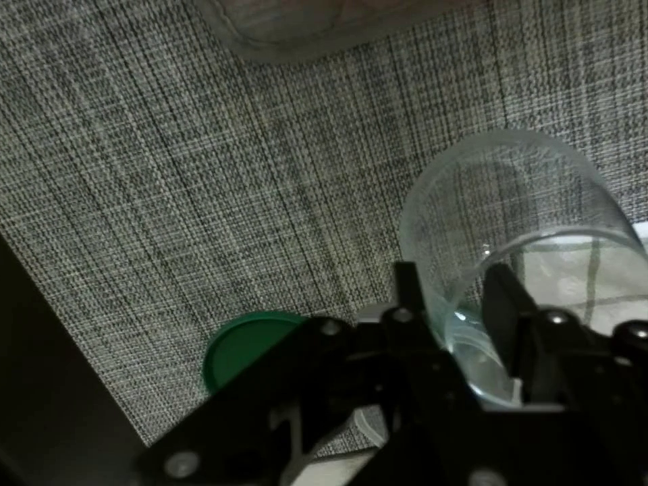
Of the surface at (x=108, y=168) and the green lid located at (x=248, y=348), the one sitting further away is the green lid located at (x=248, y=348).
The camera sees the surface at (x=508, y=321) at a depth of six inches.
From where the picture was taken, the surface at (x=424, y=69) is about nine inches away.
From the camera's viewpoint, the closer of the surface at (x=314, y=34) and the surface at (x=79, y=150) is the surface at (x=314, y=34).
